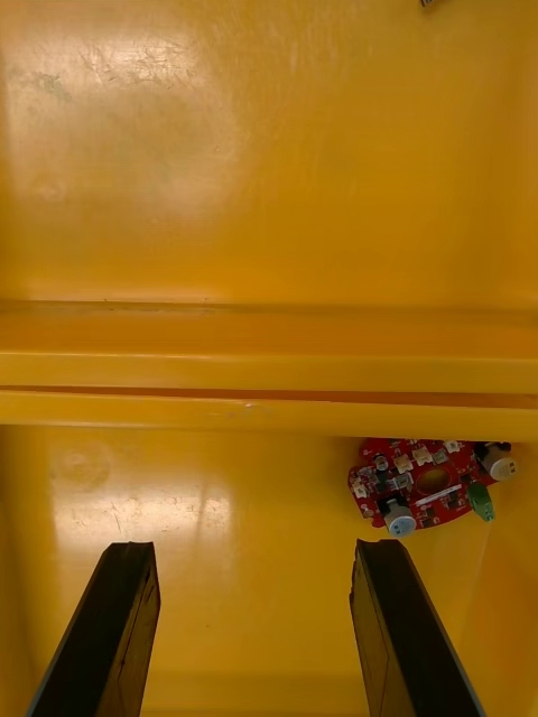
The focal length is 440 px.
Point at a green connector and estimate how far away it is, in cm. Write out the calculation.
Location: (479, 496)
Endpoints: (473, 483), (489, 520)
Size in pixels = sqrt((489 - 473)^2 + (520 - 483)^2) = 40 px
Physical size: about 2.2 cm
Distance from the camera = focal length * physical size / size in pixels = 440 * 2.2 / 40 = 24.2 cm
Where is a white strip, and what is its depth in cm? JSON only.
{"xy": [423, 501], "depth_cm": 25.9}
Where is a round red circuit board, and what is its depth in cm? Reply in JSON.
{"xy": [432, 482], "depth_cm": 25.7}
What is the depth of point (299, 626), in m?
0.299
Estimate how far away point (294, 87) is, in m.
0.198
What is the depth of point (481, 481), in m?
0.254
